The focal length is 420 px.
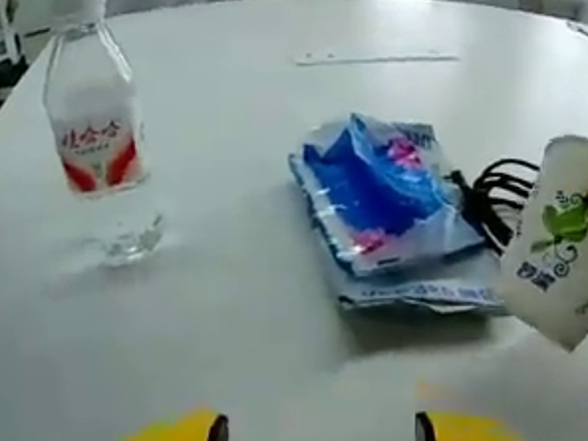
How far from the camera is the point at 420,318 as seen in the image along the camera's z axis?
23.6 cm

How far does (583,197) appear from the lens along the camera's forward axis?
142 millimetres

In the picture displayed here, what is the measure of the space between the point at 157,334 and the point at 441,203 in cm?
18.3

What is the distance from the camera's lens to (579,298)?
14.2 centimetres

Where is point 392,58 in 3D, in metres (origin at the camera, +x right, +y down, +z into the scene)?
(0.152, -0.257, 0.616)

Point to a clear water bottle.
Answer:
(98, 122)

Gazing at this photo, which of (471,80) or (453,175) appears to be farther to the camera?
(471,80)

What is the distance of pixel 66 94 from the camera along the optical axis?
18.8cm

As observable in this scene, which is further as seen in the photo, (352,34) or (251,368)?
(352,34)

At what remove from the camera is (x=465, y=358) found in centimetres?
21.3

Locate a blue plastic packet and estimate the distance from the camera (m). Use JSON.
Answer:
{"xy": [386, 213], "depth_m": 0.271}

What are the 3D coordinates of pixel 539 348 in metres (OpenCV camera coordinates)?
(0.148, 0.077, 0.214)

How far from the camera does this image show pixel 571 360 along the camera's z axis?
20.5cm

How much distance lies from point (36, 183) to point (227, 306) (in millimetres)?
245

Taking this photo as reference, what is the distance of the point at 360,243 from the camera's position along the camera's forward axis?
0.858 ft

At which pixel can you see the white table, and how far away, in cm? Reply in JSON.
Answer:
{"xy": [271, 356], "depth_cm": 21.7}

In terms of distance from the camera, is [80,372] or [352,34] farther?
[352,34]

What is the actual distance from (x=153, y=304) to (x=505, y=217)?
269 mm

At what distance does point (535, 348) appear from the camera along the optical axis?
8.44 inches

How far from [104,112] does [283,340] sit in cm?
15.7
